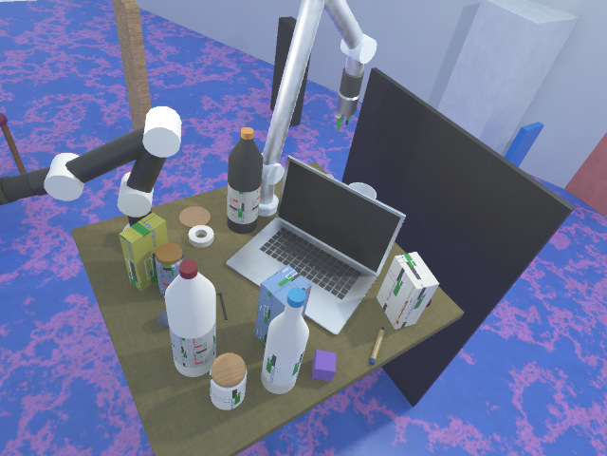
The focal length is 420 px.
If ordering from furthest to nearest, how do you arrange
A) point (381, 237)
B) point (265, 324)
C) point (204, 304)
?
point (381, 237) > point (265, 324) > point (204, 304)

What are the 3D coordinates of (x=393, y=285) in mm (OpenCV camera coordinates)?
(216, 138, 1014)

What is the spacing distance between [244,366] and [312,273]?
1.218 ft

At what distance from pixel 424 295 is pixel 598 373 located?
1.602 m

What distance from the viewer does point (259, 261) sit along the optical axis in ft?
3.661

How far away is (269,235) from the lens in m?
1.189

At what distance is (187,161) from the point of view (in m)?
2.655

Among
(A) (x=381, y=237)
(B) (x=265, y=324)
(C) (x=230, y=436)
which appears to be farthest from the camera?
(A) (x=381, y=237)

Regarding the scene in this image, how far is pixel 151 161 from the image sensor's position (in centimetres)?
92.3

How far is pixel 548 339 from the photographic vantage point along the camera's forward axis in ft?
6.833

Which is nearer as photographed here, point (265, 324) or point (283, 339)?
point (283, 339)

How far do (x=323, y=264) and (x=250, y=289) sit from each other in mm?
210

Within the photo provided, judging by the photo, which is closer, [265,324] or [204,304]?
[204,304]

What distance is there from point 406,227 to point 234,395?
33.96 inches

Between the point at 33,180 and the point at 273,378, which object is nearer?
the point at 273,378

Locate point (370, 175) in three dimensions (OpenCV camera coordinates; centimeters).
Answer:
(24.1, -19.0, 151.9)

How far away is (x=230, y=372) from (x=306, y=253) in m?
0.448

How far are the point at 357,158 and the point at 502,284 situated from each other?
0.663 metres

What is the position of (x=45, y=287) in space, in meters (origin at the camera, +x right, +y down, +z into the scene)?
(-1.153, 0.265, 1.887)

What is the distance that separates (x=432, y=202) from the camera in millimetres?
1307

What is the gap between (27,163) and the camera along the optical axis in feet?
7.984

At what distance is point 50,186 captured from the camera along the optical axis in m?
0.929

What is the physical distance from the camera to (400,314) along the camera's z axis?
3.294 ft
